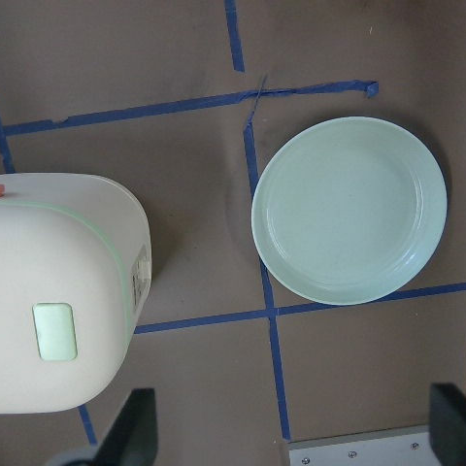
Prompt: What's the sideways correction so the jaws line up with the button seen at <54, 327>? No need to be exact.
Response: 0.15 meters to the left

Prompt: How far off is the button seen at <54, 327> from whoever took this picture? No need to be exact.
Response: about 0.31 meters

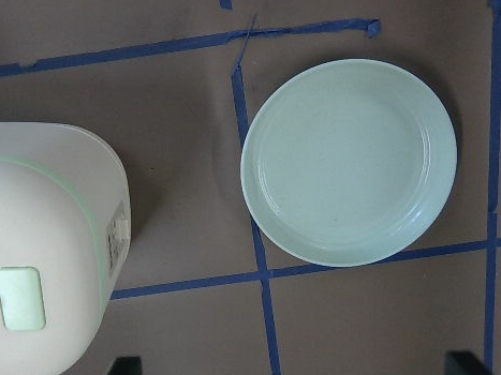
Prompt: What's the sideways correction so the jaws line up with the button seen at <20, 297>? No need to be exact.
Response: 0.16 meters to the left

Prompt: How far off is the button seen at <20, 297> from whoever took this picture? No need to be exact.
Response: about 0.31 meters

